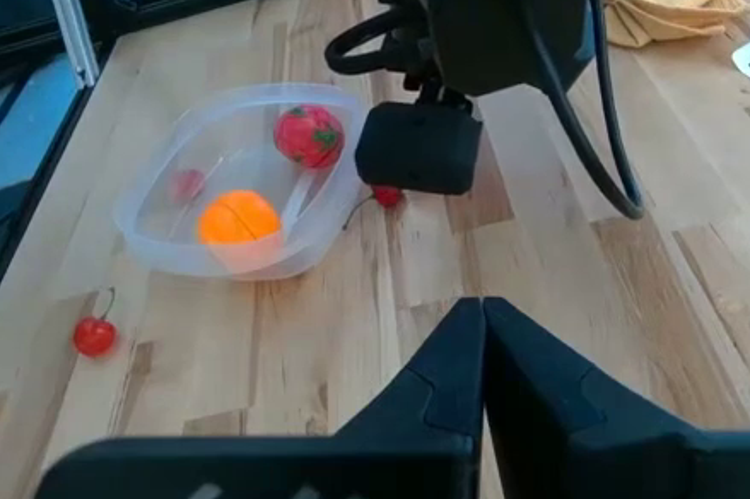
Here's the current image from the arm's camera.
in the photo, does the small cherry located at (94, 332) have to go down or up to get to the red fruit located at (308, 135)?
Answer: up
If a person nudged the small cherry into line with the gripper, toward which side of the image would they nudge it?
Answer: right
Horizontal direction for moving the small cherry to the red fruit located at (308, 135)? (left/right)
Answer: right
